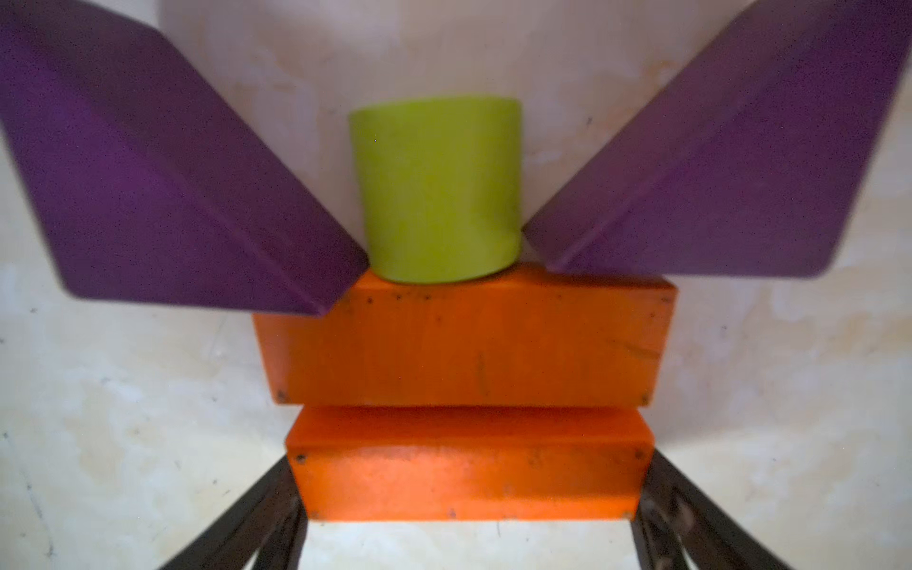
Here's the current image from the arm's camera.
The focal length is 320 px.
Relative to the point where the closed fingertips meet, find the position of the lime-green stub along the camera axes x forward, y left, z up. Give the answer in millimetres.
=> [-36, 4, 67]
